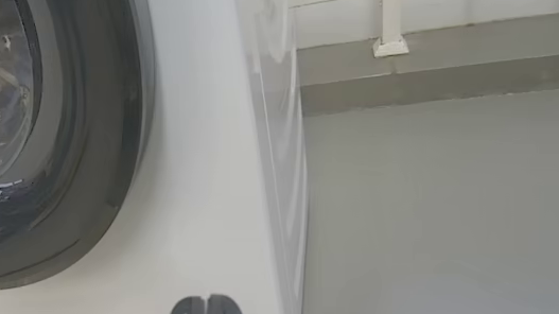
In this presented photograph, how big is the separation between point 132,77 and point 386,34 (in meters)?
0.902

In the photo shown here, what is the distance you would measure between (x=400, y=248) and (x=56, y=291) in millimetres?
487

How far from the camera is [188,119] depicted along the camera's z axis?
15.24 inches

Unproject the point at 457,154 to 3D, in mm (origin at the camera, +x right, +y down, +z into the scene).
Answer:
(309, 0, 994)

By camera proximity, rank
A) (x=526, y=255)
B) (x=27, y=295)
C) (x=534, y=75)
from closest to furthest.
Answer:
(x=27, y=295) < (x=526, y=255) < (x=534, y=75)

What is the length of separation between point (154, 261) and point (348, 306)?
0.310 meters

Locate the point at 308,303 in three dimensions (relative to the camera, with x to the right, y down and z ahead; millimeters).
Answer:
(38, 194, 684)

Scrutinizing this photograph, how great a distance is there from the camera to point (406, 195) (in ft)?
2.934

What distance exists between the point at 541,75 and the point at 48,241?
1025 mm

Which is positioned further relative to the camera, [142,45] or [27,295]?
[27,295]

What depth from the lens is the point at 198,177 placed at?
0.414 m

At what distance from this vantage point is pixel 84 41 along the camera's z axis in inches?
12.55

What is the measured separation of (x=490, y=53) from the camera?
3.744 ft

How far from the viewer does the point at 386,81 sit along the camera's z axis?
113.4 cm

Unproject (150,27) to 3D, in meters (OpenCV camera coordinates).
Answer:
(-0.086, -0.085, 0.345)

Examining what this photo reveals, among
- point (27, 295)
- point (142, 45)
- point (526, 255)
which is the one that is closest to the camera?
point (142, 45)

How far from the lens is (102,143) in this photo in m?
0.355

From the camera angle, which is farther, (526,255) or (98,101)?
(526,255)

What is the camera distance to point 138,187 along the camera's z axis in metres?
0.422

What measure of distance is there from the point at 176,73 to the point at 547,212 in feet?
2.124

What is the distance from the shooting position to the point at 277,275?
1.523ft

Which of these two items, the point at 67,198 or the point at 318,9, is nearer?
the point at 67,198

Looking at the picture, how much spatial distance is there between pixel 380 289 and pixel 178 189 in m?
0.385
